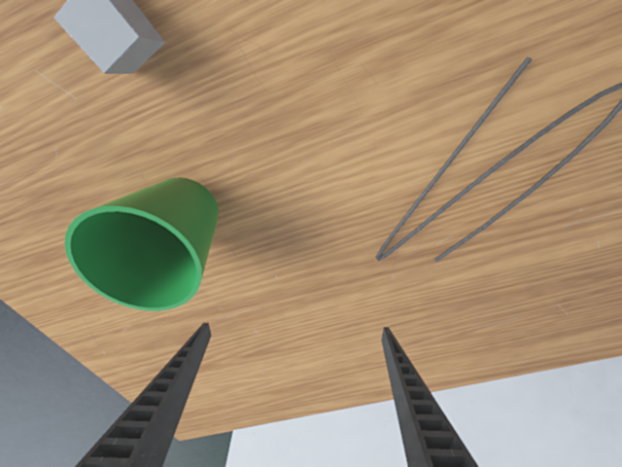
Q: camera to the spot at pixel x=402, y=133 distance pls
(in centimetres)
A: 19.8 centimetres
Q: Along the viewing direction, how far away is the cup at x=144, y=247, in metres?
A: 0.207 metres
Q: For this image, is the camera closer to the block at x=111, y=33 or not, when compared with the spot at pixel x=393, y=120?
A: Yes
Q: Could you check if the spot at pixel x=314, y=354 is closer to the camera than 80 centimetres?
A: Yes
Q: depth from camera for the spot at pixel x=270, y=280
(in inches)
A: 10.5 inches
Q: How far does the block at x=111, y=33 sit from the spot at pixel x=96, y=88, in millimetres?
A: 55 millimetres
